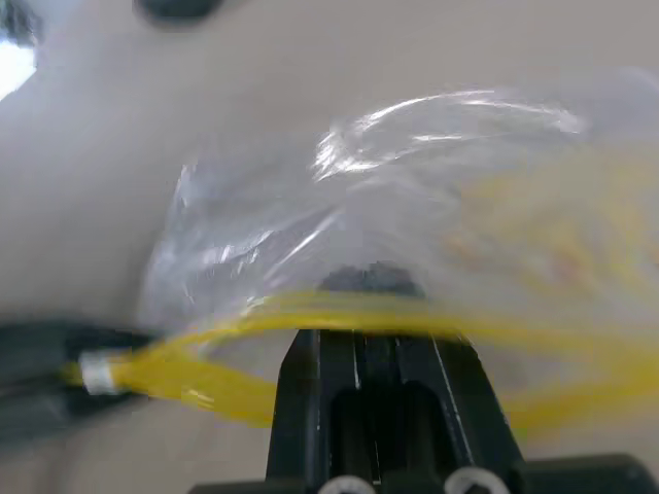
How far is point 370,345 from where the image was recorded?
69 mm

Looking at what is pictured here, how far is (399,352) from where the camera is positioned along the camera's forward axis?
0.07 metres

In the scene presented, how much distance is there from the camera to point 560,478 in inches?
1.98

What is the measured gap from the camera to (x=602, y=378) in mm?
115

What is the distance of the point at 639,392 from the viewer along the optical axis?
117 mm

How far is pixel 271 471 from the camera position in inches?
2.23

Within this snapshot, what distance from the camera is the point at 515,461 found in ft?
0.18

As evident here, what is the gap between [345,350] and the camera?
7.0 centimetres

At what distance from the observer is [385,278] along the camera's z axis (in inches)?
3.23
